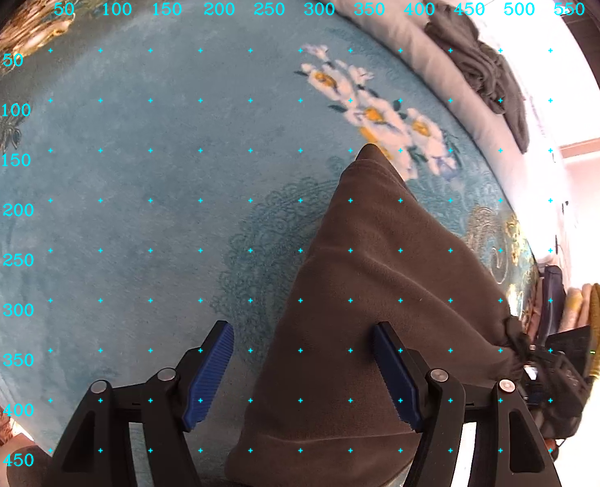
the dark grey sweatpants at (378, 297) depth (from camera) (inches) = 4.7
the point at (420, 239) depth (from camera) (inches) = 5.6
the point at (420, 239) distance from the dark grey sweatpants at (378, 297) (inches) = 2.0
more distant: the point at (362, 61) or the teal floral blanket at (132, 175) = point at (362, 61)
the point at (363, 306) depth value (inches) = 4.6
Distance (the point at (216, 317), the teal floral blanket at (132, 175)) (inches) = 4.8
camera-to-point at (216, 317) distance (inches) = 6.5
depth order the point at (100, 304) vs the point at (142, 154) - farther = point at (142, 154)
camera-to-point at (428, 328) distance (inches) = 4.7
